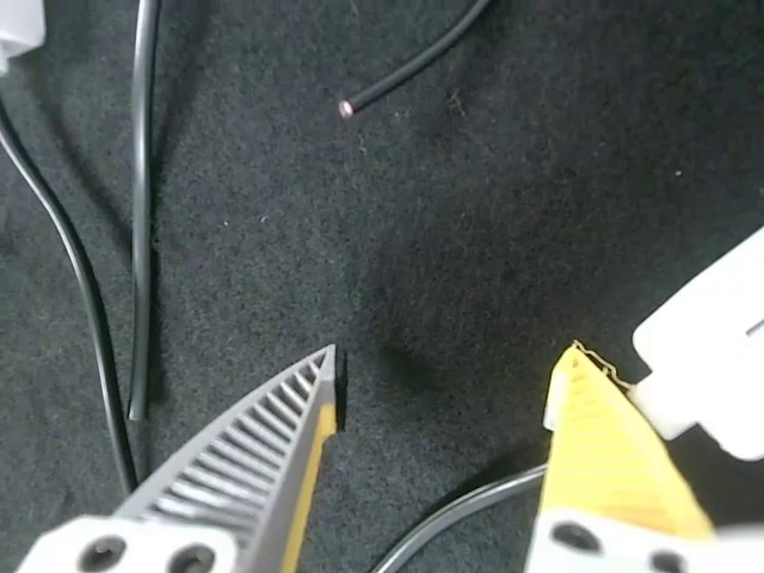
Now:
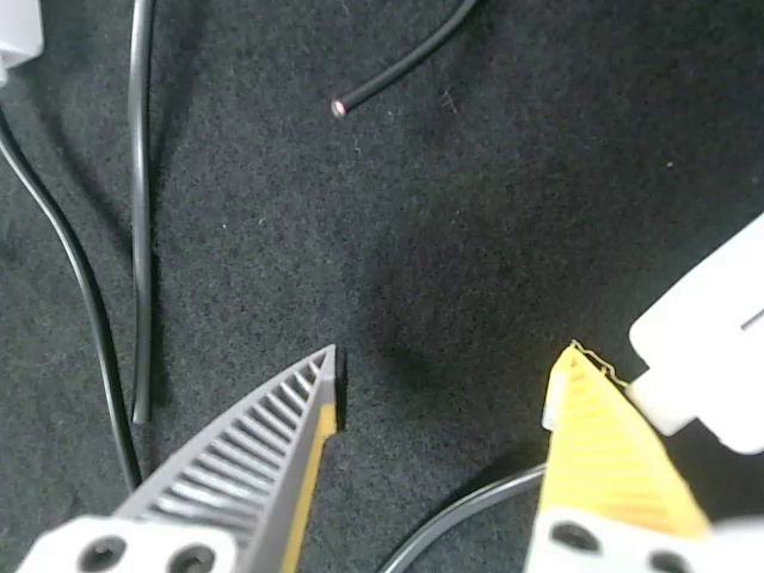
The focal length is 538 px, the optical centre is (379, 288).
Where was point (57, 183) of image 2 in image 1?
[56, 175]
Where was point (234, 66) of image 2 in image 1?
[239, 62]
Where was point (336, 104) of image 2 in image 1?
[343, 104]
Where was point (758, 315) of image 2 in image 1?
[761, 322]
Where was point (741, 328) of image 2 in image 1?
[746, 334]
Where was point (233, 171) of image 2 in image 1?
[236, 167]
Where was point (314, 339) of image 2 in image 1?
[314, 339]
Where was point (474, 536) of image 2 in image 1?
[470, 540]
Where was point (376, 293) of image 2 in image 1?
[378, 294]
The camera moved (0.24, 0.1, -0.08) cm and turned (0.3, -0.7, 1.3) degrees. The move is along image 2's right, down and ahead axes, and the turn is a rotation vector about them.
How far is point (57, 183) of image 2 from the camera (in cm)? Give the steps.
Same point in image 1: (56, 175)
Lens distortion: small
Corrected for the turn = (56, 175) rotated by (-0.3, 0.7, -1.3) degrees = (63, 186)
Parallax in x = 63 − 57 = 6 px, too small to triangulate
Depth ≈ 17.0 cm
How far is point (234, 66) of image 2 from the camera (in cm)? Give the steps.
Same point in image 1: (239, 62)
Lens distortion: small
Corrected for the turn = (239, 62) rotated by (-0.3, 0.7, -1.3) degrees = (241, 69)
Parallax in x = 241 − 234 = 7 px, too small to triangulate
Depth ≈ 14.8 cm
